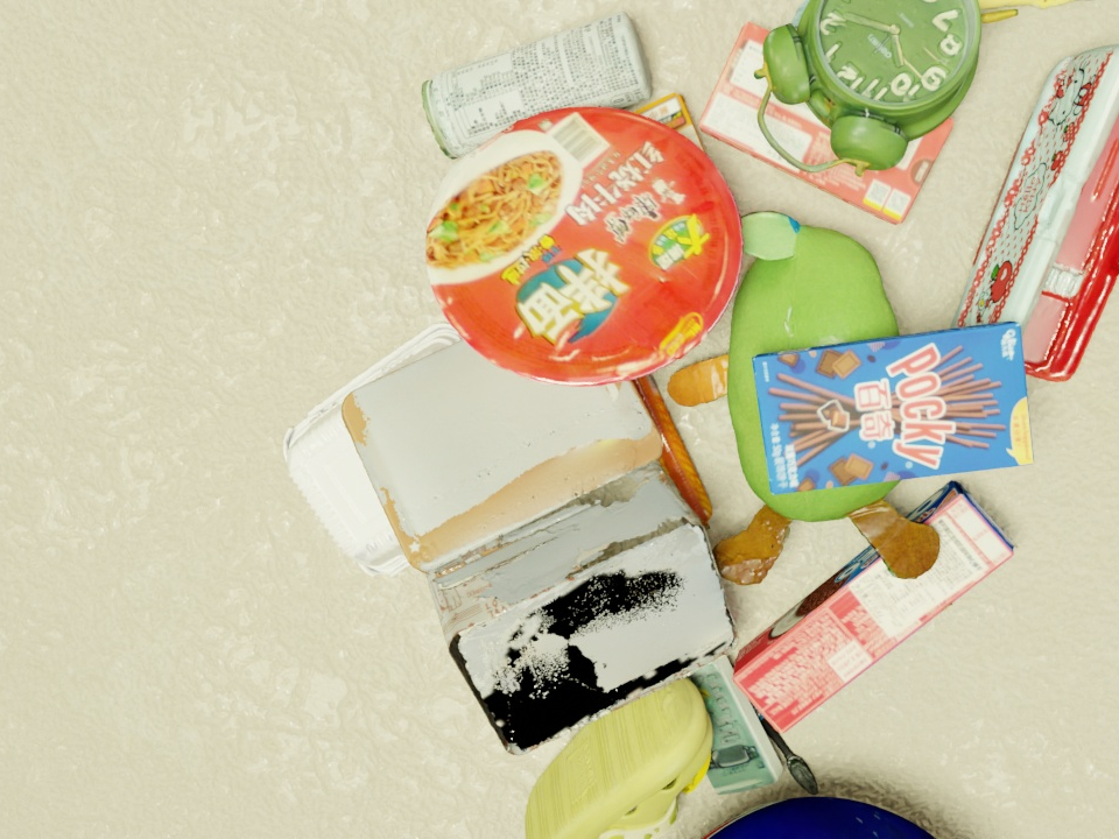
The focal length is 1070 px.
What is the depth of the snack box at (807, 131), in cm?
71.1
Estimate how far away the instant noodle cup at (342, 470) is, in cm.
77.0
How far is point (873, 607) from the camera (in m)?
0.715
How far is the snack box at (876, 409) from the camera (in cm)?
63.9
